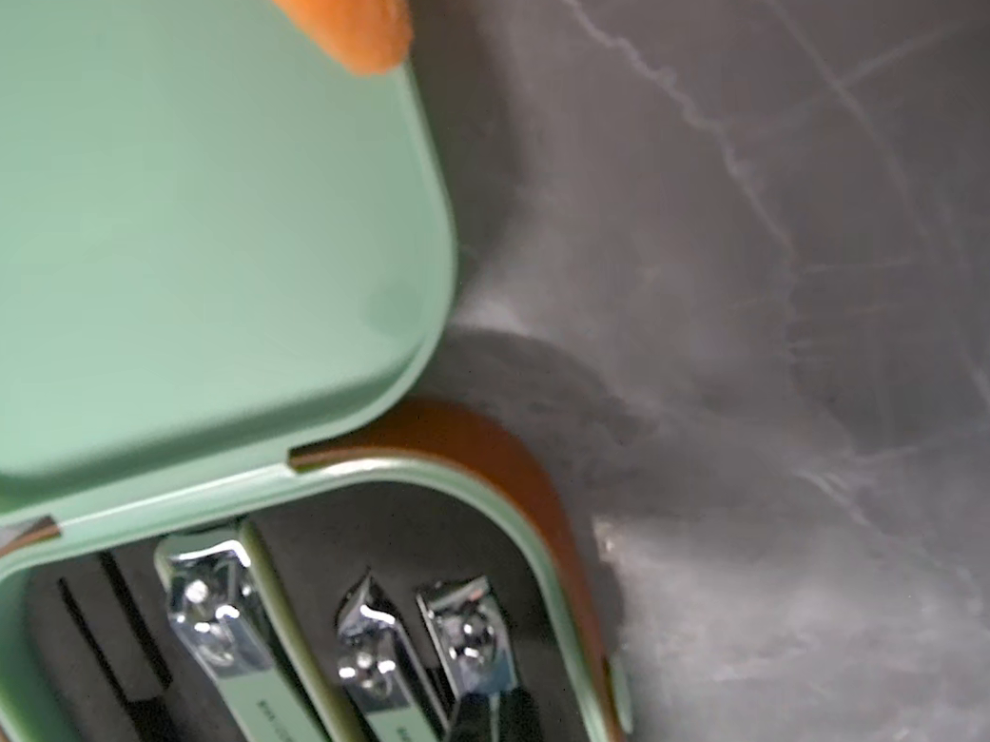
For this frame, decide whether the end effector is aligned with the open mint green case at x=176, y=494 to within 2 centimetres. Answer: No
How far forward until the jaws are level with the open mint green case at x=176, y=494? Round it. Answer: Approximately 2 centimetres
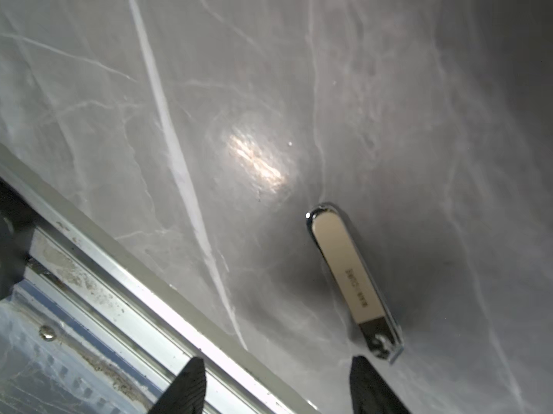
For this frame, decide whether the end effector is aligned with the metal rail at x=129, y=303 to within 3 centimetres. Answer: No
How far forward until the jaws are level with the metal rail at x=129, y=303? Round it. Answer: Approximately 4 centimetres
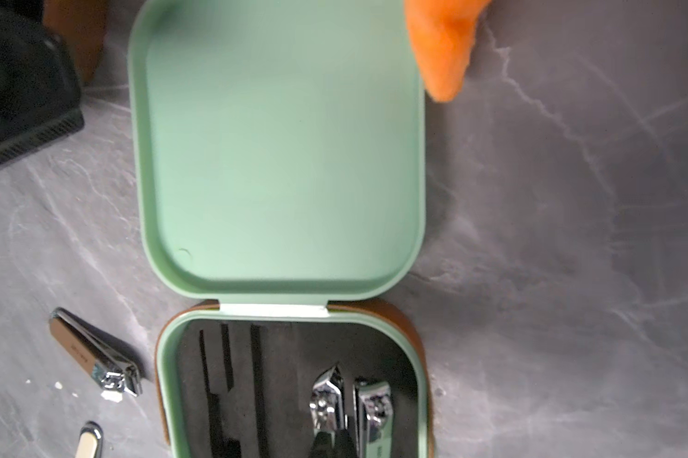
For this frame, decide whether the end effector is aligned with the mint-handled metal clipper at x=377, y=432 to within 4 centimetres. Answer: Yes
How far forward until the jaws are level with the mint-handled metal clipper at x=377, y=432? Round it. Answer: Approximately 2 centimetres
